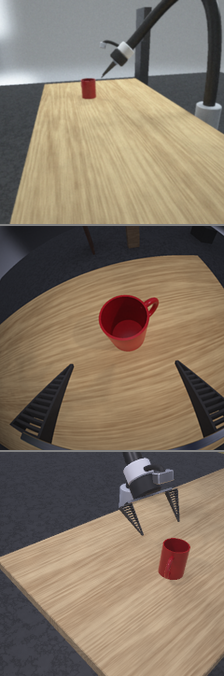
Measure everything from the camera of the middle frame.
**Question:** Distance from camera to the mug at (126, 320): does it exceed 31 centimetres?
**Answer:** no

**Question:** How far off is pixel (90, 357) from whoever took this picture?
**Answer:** 22.8 centimetres.

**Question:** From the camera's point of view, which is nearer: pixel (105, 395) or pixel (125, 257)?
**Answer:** Pixel (105, 395), by the look of it.

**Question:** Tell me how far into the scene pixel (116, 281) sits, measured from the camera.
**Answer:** Around 26.8 centimetres.

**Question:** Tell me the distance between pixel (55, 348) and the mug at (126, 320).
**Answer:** Looks like 17.2 centimetres.

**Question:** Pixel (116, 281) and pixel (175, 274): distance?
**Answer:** The distance is about 15.9 centimetres.

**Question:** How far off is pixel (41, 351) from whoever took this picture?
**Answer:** The depth is 25.9 centimetres.

